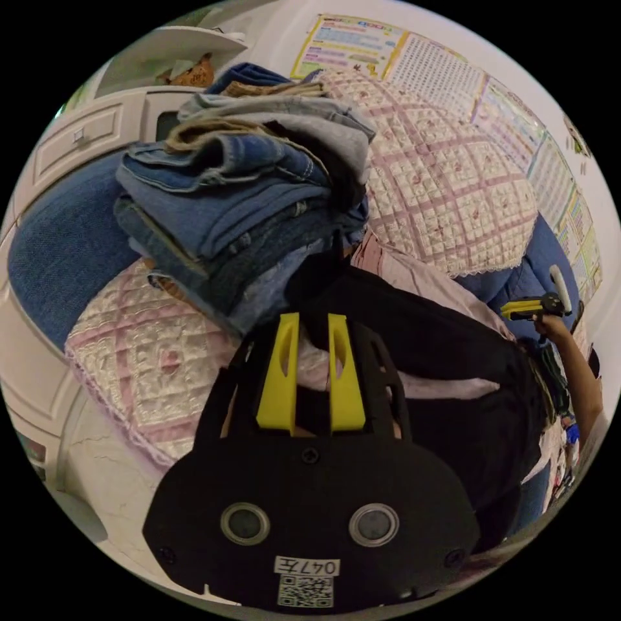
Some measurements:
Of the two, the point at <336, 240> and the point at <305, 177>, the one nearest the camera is the point at <305, 177>.
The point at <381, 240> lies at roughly 66.5 cm from the camera.
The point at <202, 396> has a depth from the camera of 26.8 cm.
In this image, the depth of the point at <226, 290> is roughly 22.4 cm.
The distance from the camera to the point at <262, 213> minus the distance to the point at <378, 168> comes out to -32.0 cm.
